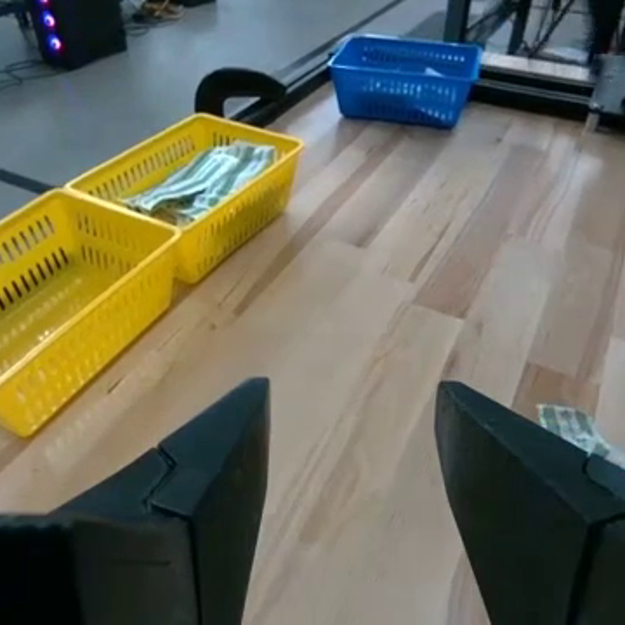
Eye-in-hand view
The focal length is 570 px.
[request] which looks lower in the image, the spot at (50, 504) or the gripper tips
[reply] the spot at (50, 504)
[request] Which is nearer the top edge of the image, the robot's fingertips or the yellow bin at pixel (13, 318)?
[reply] the yellow bin at pixel (13, 318)
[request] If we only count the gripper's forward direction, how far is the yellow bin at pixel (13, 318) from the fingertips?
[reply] approx. 10 in
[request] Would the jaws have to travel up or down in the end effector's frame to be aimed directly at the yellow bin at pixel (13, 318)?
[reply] down
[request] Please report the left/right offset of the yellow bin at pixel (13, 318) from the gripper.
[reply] 8 in left
